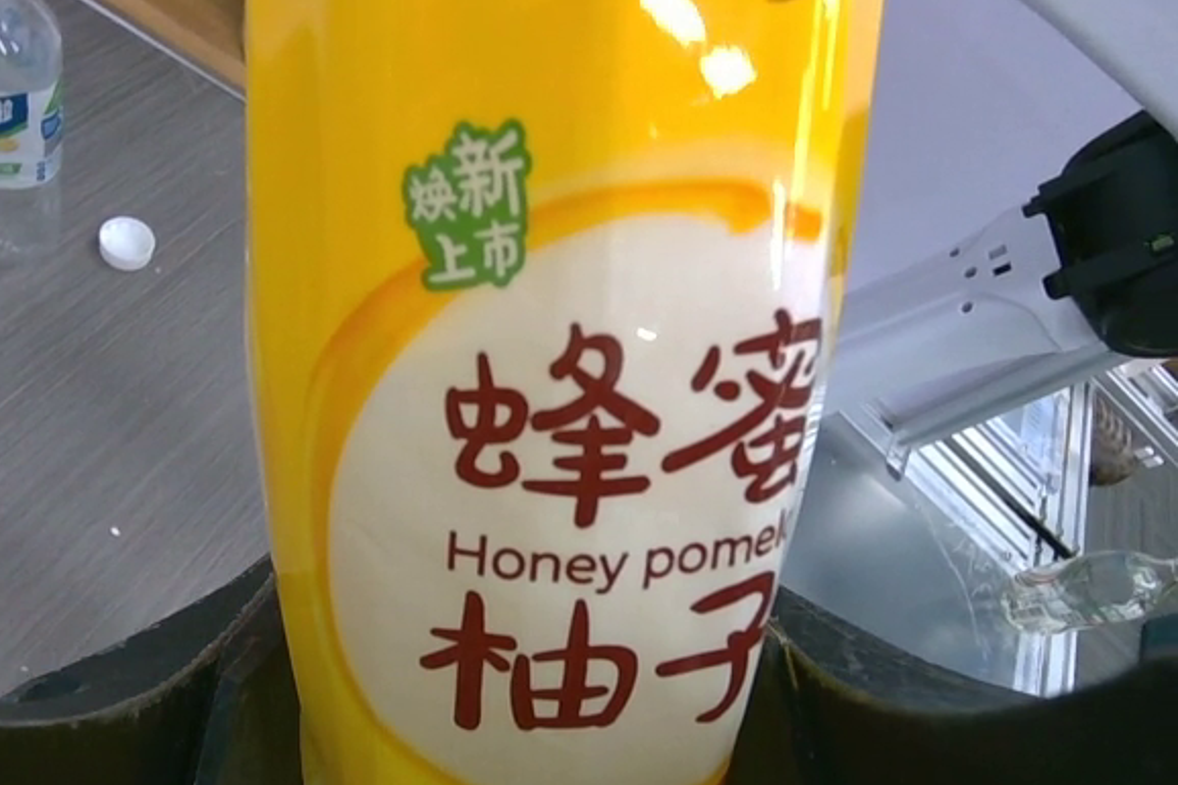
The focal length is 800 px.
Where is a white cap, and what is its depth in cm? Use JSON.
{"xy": [125, 237], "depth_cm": 49.3}
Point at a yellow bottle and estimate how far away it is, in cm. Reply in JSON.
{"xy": [555, 172], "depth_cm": 6.3}
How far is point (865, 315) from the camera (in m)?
0.43
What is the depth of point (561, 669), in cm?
7.9
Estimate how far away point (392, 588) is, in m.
0.08
